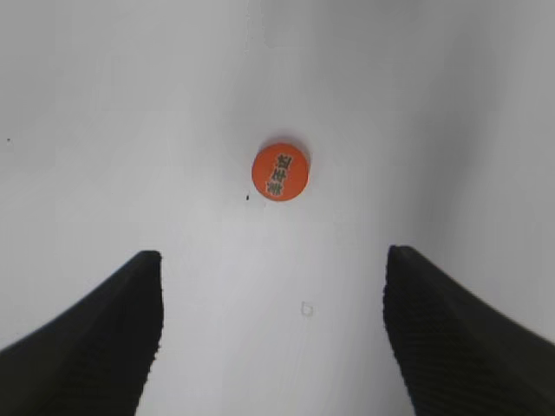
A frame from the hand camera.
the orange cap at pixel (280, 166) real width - 0.028 metres
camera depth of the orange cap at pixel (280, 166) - 0.204 metres
